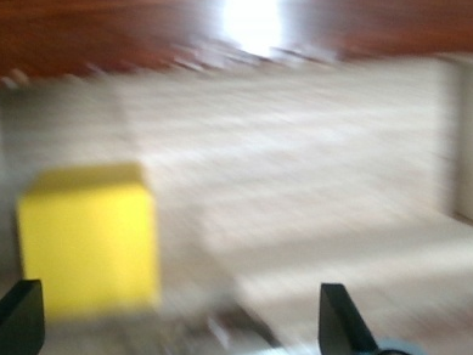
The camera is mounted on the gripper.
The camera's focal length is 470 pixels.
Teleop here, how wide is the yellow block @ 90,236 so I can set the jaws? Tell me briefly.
I'd put it at 58 millimetres.
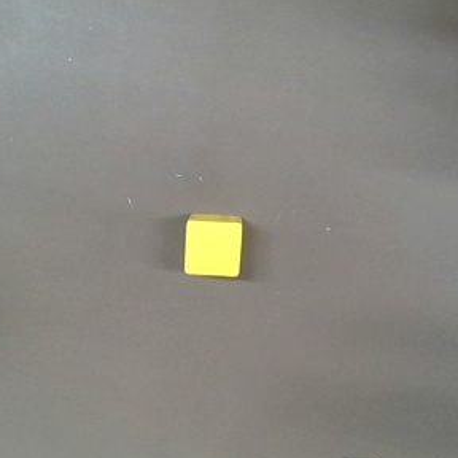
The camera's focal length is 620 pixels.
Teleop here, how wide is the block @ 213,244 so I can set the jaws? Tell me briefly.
I'd put it at 51 millimetres.
